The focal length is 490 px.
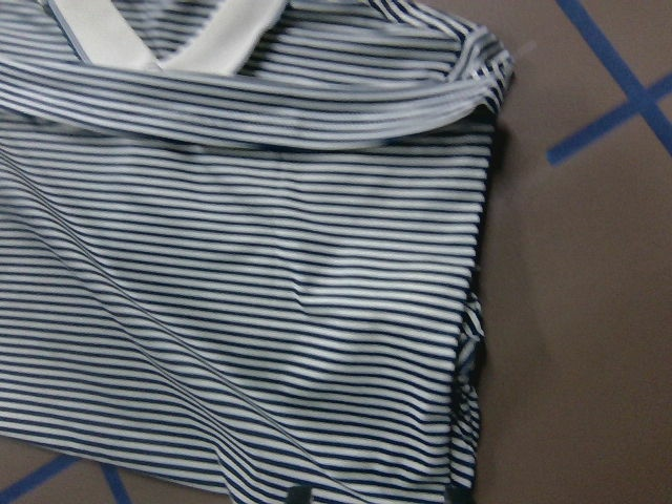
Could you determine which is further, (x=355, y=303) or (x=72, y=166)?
(x=72, y=166)

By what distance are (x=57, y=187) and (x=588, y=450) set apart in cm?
37.0

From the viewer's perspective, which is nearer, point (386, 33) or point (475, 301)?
point (475, 301)

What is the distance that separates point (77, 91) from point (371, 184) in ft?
0.694

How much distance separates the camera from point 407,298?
278 millimetres

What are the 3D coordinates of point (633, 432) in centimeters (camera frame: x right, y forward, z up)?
(15.7, 25.7, -9.7)

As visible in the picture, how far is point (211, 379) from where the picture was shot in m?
0.298

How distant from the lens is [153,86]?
0.318m

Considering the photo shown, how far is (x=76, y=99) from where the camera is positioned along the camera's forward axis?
329 mm

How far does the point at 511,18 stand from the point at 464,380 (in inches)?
8.34

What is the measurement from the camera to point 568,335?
0.266 metres

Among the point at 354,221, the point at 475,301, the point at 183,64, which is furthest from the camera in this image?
the point at 183,64

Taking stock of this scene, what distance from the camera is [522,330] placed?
10.66 inches

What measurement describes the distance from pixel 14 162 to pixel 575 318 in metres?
0.381

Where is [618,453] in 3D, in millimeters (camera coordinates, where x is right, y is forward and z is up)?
(150, 258, -108)

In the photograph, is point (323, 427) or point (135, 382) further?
point (135, 382)

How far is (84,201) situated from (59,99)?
7.2cm

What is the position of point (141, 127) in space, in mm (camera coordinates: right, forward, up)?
(-129, 319, 81)

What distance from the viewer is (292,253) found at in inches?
11.76

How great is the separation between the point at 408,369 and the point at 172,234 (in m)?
0.172

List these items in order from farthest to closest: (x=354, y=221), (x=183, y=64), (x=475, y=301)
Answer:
(x=183, y=64), (x=354, y=221), (x=475, y=301)

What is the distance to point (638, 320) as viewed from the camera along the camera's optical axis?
261 mm

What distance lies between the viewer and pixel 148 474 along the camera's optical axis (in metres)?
0.305
